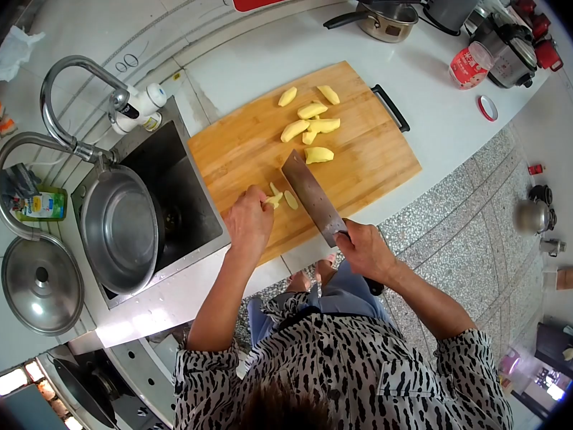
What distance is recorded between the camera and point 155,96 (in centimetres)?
36.3

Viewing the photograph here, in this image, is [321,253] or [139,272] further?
[139,272]

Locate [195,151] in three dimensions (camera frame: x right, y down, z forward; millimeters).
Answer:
(-190, -131, 419)

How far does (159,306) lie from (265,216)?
1.238ft

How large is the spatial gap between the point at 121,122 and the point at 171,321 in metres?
0.491

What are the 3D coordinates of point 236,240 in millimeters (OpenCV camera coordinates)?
(-74, 39, 321)

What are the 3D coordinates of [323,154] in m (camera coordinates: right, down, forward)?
(0.066, -0.107, 0.383)

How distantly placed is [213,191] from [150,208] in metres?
0.174

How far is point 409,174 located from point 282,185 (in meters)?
0.259

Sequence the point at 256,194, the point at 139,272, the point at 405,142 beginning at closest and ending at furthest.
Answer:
the point at 256,194
the point at 405,142
the point at 139,272

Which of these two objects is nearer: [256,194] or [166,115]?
[256,194]

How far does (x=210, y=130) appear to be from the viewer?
41.7 centimetres

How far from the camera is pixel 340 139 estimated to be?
1.299ft

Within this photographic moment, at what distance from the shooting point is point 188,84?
448 millimetres

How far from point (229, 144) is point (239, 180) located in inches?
3.12

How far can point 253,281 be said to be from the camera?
0.424m

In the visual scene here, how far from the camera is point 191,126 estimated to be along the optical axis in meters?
0.443

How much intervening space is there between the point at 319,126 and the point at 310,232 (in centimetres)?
19.6

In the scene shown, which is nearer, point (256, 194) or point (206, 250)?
point (256, 194)

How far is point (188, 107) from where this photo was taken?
0.445 metres

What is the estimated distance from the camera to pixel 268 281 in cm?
42.4

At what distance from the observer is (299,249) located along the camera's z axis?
42.4 cm

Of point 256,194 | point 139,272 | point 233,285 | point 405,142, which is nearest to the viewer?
point 233,285
